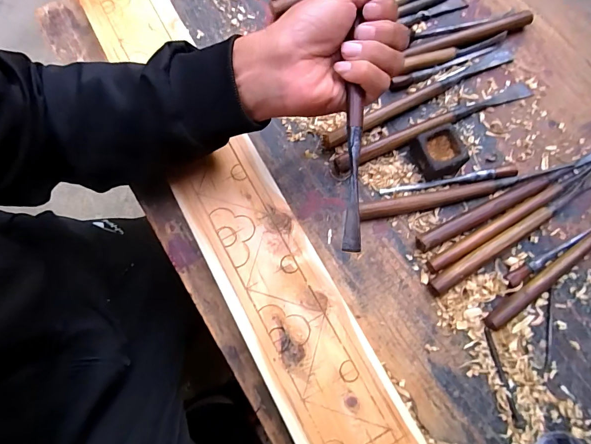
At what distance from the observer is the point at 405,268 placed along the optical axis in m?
0.375

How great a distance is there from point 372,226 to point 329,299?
98 mm

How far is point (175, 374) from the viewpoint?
43.0 centimetres

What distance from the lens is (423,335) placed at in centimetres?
35.5

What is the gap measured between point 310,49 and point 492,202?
0.255 m

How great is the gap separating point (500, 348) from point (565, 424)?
0.084 meters

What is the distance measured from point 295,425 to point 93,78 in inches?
13.50

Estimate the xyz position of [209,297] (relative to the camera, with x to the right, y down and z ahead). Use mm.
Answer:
(-89, 78, 378)

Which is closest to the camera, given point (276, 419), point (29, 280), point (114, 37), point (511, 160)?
point (29, 280)

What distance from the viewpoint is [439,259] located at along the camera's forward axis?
1.200 feet

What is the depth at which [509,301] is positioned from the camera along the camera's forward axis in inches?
13.89

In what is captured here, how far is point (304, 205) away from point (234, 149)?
0.097 m

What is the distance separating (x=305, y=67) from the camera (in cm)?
26.6

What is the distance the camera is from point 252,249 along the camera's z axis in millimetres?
358

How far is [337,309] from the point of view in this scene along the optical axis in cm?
34.0

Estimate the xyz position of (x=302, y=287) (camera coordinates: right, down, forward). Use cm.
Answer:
(0.7, 6.3, 34.5)

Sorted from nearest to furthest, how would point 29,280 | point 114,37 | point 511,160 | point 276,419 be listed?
1. point 29,280
2. point 276,419
3. point 511,160
4. point 114,37

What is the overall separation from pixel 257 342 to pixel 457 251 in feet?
0.723

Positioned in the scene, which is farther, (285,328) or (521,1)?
(521,1)

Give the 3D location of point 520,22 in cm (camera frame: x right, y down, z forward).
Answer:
(27.9, -24.7, 44.0)

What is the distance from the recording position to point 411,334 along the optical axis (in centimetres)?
35.5

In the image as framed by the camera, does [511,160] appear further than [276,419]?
Yes

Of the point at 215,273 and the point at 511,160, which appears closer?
the point at 215,273
